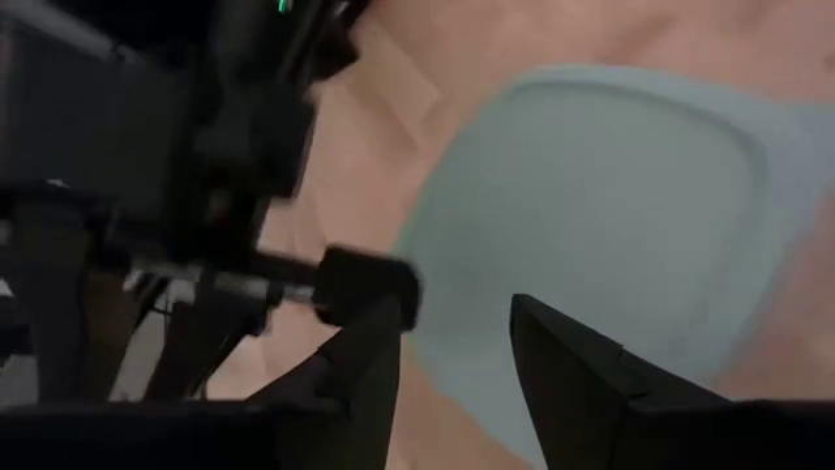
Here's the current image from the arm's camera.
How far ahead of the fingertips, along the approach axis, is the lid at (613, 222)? 4.9 inches
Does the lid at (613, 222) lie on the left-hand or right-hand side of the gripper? Right
